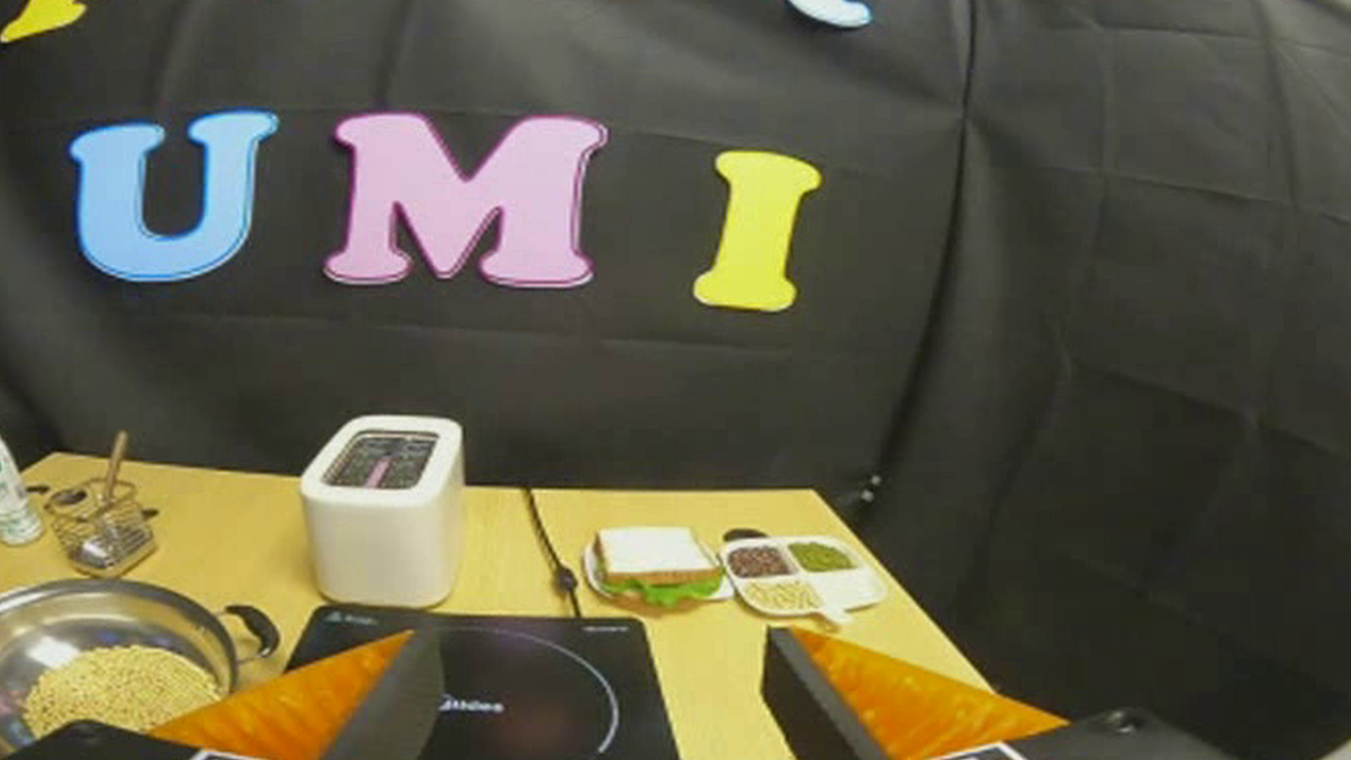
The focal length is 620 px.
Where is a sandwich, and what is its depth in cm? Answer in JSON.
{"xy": [655, 571], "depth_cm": 56.5}
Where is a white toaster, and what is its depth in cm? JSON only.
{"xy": [383, 479], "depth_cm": 52.3}
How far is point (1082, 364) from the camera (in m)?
0.685
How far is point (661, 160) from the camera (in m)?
0.822
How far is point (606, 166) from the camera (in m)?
0.816
